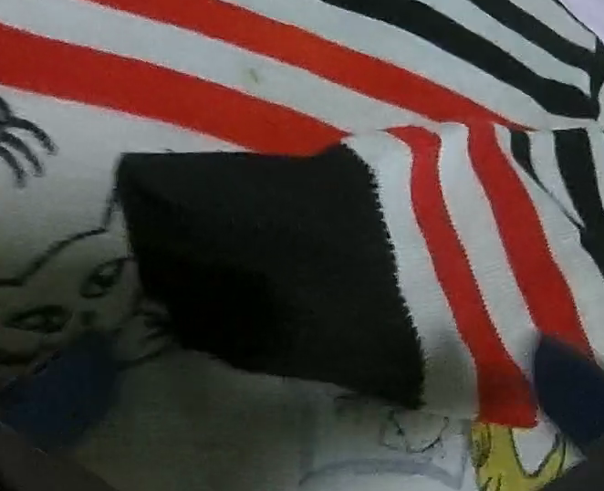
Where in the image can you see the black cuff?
(268, 266)

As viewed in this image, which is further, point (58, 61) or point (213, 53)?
point (213, 53)

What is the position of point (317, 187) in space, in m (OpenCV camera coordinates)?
(0.004, -0.017, 0.202)

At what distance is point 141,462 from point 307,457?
0.147 feet

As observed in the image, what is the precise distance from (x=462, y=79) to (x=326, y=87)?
7.5cm

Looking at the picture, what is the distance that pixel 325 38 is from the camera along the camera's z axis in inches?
9.21

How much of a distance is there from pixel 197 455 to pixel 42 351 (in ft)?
0.14

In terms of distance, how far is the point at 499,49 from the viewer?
29.4 cm

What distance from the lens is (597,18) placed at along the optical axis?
384 mm

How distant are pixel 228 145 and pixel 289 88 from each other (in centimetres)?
3.5

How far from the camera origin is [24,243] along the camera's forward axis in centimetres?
15.3

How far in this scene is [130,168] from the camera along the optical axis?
0.575 ft

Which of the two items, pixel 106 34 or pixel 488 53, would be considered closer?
pixel 106 34

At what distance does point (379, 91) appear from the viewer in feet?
0.79

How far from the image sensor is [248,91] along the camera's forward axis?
20.6 cm

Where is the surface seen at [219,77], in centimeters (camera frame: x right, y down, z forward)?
(-2.5, -5.1, 20.2)

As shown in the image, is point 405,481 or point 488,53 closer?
point 405,481

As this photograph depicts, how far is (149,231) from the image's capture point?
0.566 ft
